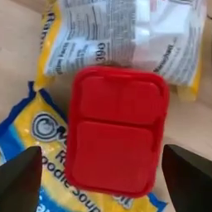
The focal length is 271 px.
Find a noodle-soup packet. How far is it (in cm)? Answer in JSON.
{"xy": [59, 195], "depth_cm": 19.1}
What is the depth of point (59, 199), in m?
0.191
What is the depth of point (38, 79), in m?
0.177
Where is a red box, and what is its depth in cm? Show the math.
Position in the image: (118, 129)
Edges: (104, 193), (124, 68)
Apparent span = √((124 − 104)² + (193 − 68)²) = 127 px
Real span ≈ 6.5 cm
Distance = focal length × real span / apparent span = 271 × 6.5 / 127 = 13.9 cm
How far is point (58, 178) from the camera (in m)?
0.191
